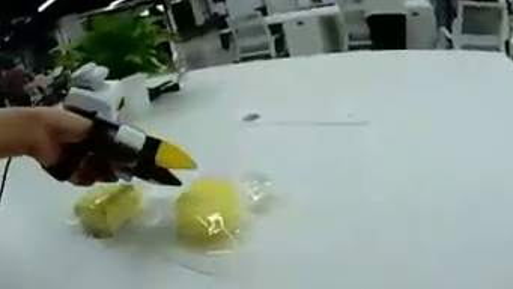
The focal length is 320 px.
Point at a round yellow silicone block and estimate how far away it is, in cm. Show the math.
Position in the image: (209, 212)
Edges: (176, 213), (242, 213)
Size in pixels = 242 − 176 = 66 px
Actual size ≈ 7.6 cm
Depth = focal length × actual size / size in pixels = 320 × 7.6 / 66 = 36.8 cm
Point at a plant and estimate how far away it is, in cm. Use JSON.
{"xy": [122, 41], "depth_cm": 82.1}
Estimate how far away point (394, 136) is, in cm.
44.4
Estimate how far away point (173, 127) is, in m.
0.762
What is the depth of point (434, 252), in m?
0.243
